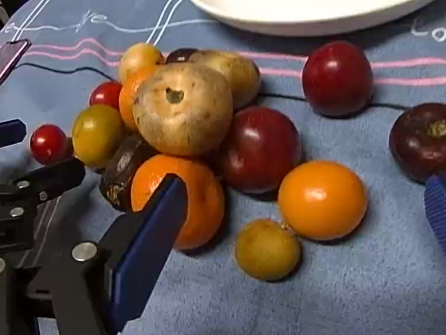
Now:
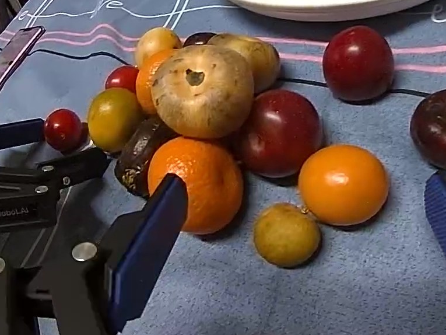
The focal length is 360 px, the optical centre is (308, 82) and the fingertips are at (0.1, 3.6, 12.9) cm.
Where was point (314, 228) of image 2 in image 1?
[294, 243]
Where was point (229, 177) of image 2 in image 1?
[210, 193]
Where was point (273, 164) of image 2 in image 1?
[253, 181]
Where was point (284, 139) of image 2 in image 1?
[263, 156]
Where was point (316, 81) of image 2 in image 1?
[296, 96]
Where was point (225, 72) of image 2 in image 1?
[204, 91]
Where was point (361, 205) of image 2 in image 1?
[340, 219]
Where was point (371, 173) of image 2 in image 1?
[350, 188]
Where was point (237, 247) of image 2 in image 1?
[220, 261]
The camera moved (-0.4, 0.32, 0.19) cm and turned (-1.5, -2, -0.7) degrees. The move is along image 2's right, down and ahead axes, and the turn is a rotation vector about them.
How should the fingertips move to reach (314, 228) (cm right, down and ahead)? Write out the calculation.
In image 1: (294, 243)
Lens distortion: too large to triangulate
Depth by eye ~ 13.3 cm
Right of the camera ~ 0.2 cm
Down from the camera ~ 5.7 cm
From the fingertips = (right, down, depth) - fingertips = (0.2, 5.7, 13.3) - (0.1, 3.6, 12.9) = (0.1, 2.1, 0.4) cm
Would closing now pinch that exact spot? no
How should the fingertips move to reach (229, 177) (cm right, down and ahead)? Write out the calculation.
In image 1: (210, 193)
Lens distortion: too large to triangulate
Depth by eye ~ 15.2 cm
Right of the camera ~ -3.5 cm
Down from the camera ~ 4.2 cm
From the fingertips = (right, down, depth) - fingertips = (-3.5, 4.2, 15.2) - (0.1, 3.6, 12.9) = (-3.6, 0.6, 2.3) cm
Would closing now pinch that exact spot? no
